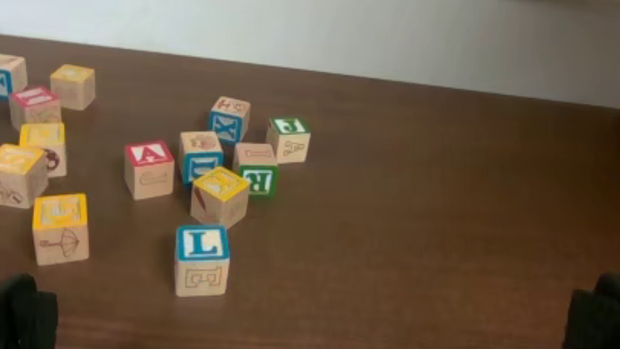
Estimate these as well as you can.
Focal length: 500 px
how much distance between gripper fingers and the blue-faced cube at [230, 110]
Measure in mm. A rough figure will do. Roughly 362 millimetres.
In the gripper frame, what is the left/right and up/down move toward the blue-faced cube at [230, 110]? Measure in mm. 52 millimetres left; 107 millimetres down.
